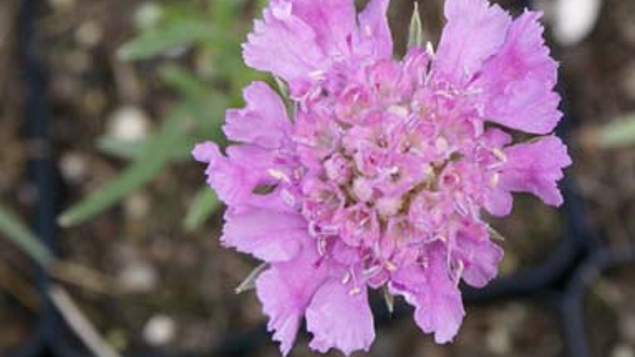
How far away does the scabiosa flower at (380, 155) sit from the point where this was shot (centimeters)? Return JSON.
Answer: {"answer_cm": 18.1}
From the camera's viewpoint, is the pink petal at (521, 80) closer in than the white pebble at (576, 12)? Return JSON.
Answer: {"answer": true}
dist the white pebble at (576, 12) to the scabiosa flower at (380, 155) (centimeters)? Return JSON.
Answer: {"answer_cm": 10.3}
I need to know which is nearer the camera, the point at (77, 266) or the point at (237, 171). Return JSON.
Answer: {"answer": "point at (237, 171)"}
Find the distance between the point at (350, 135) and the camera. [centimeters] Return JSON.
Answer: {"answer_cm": 18.1}
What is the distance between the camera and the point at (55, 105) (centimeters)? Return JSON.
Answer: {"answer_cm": 26.9}
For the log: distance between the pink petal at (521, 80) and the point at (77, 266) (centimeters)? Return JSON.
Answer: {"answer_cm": 11.2}
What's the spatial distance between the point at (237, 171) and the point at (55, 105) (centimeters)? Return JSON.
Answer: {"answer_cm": 10.1}
